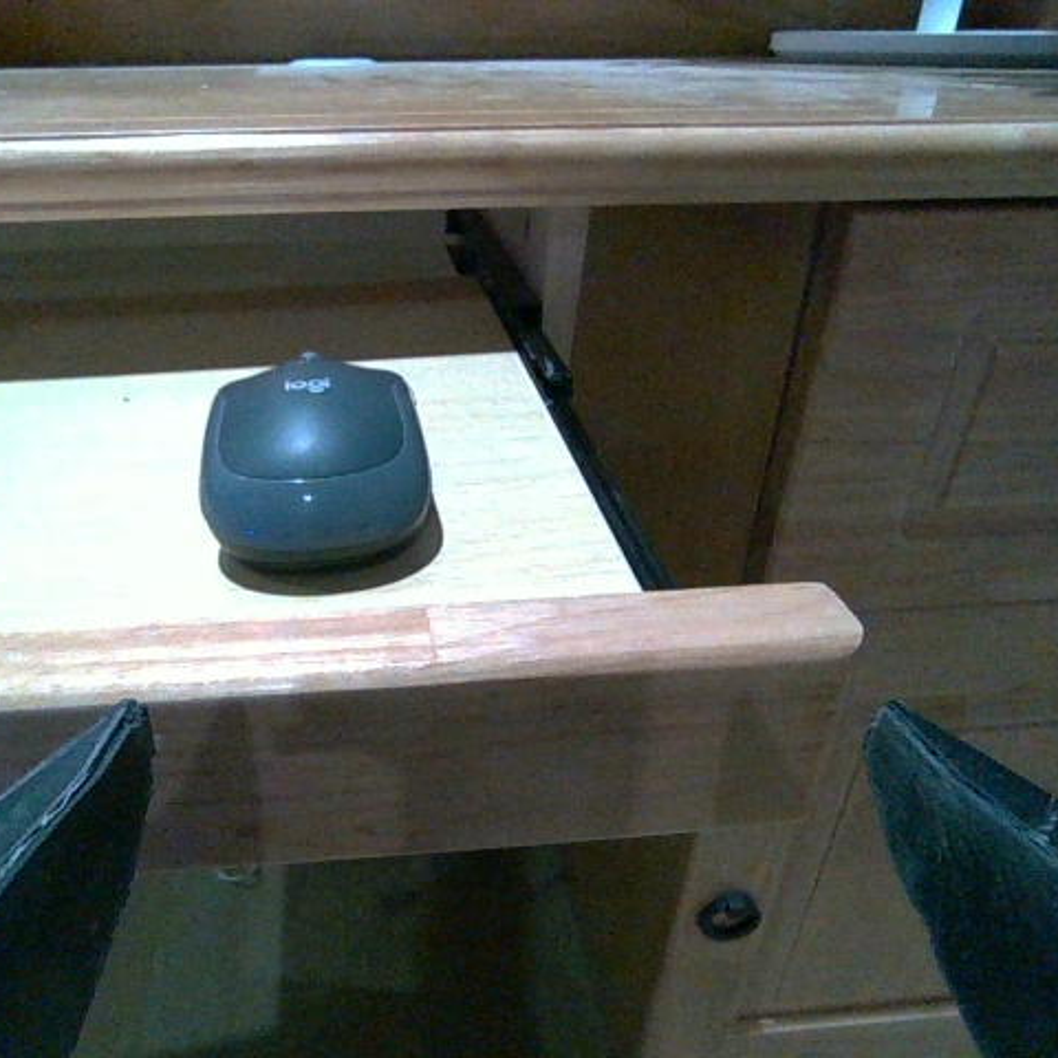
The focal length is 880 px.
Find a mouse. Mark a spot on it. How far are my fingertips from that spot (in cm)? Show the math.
Where the fingertips would meet: at (499, 737), depth: about 10.0 cm
Mouse: at (314, 463), depth: about 20.9 cm
Forward = object depth - fingertip depth = 20.9 - 10.0 = 10.9 cm
Right of the fingertips: about -3.5 cm
Down from the fingertips: about -4.1 cm
Distance = sqrt(forward^2 + right^2 + down^2) = sqrt(10.9^2 + (-3.5)^2 + (-4.1)^2) = 12.2 cm
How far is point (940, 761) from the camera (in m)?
0.089
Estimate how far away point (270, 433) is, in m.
0.215
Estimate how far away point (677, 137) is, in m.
0.309
